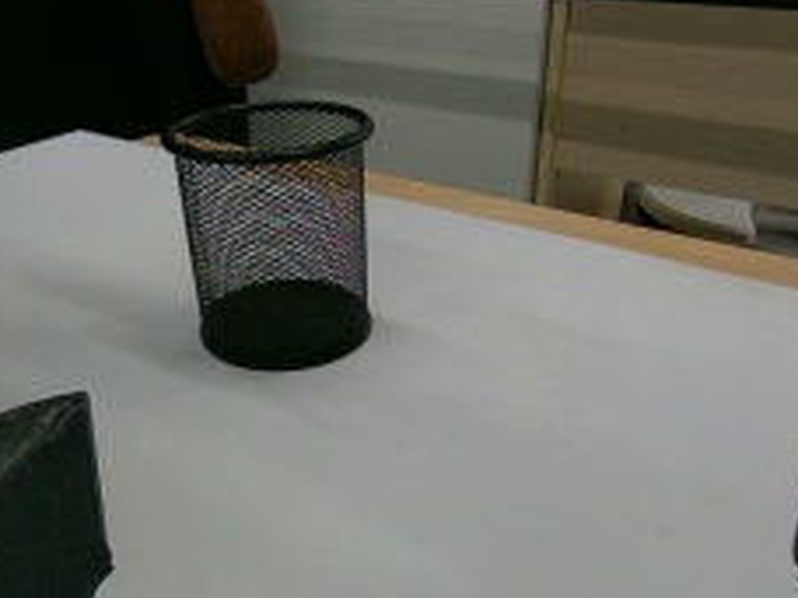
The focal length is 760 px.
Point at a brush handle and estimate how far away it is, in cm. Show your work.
Position in the image: (236, 22)
Opposite edges: (197, 26), (265, 7)
Span in the image = √((265 - 197)² + (26 - 7)²) = 71 px
Actual span ≈ 2.7 cm
Distance = focal length × actual span / span in the image = 760 × 2.7 / 71 = 28.9 cm
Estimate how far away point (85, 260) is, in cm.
44.6
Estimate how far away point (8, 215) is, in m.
0.510
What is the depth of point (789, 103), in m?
1.268
